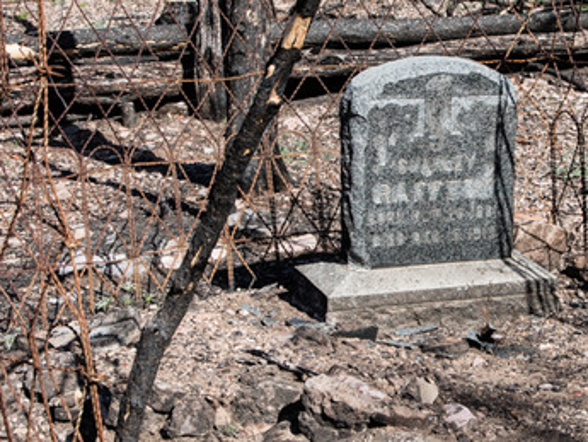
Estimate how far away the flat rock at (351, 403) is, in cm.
502.7
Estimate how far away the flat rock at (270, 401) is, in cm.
518.8
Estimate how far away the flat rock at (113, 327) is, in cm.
582.0
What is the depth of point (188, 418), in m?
4.961
